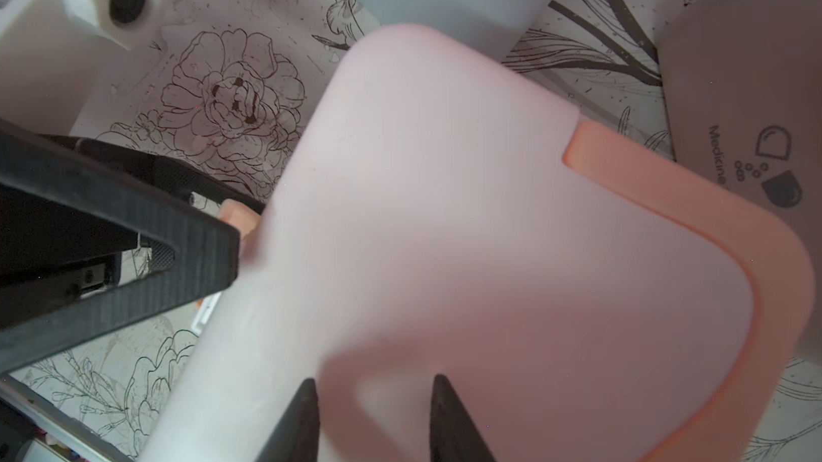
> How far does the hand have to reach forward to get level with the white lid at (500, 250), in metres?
0.019 m forward.
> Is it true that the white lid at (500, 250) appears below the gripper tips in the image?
No.
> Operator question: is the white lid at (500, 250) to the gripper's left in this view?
No
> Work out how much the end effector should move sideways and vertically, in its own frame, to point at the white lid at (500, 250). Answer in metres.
0.036 m right, then 0.034 m up.
